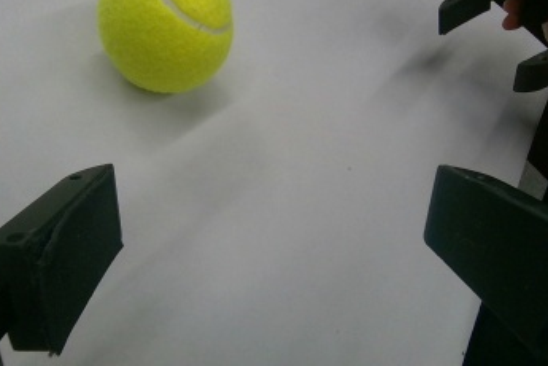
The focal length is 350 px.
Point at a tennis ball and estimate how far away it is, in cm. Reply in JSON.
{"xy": [165, 21], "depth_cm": 14.5}
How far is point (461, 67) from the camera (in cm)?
31.6
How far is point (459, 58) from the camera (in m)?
0.322
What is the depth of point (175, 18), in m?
0.145
